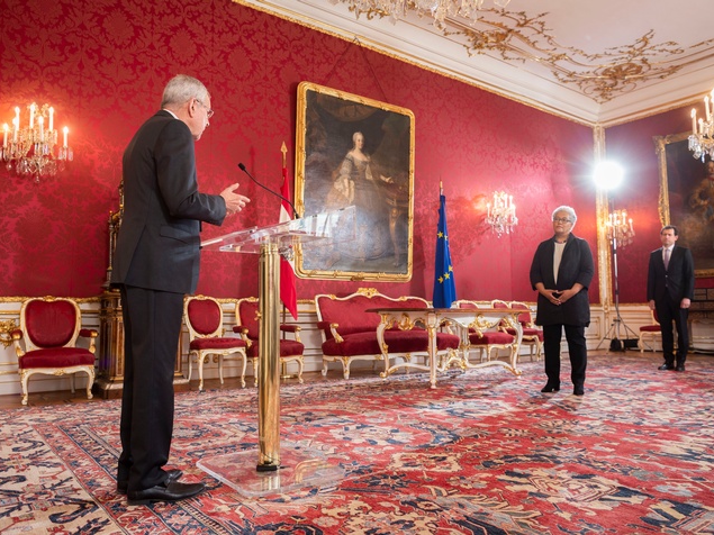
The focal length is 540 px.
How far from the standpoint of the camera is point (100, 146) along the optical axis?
544 centimetres

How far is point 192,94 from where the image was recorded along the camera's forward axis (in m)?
2.11

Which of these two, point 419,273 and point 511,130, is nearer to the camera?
point 419,273

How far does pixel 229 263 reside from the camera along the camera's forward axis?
20.3ft

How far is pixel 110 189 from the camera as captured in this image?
5.45 metres

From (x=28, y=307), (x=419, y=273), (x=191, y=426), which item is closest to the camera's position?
(x=191, y=426)

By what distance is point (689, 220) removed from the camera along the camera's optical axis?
9.46 meters

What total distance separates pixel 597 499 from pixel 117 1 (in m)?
6.08

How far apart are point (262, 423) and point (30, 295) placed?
383 cm

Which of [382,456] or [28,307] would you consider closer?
[382,456]

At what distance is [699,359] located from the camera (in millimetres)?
8298

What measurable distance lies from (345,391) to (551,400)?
68.7 inches

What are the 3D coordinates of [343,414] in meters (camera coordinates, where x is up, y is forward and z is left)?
(-1.01, 3.74, 0.09)

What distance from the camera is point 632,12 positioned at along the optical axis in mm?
7798

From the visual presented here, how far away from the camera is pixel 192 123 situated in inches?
84.6

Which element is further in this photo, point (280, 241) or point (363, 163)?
point (363, 163)

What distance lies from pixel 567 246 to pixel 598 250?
6527mm

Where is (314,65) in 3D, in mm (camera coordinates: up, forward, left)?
(2581, 6963, 547)

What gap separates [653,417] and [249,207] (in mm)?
4584

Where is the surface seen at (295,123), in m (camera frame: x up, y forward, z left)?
(1.80, 6.76, 0.77)

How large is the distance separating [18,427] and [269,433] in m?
2.05

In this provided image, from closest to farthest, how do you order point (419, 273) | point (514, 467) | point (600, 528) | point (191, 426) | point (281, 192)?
point (600, 528)
point (514, 467)
point (191, 426)
point (281, 192)
point (419, 273)

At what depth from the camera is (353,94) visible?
23.7 ft
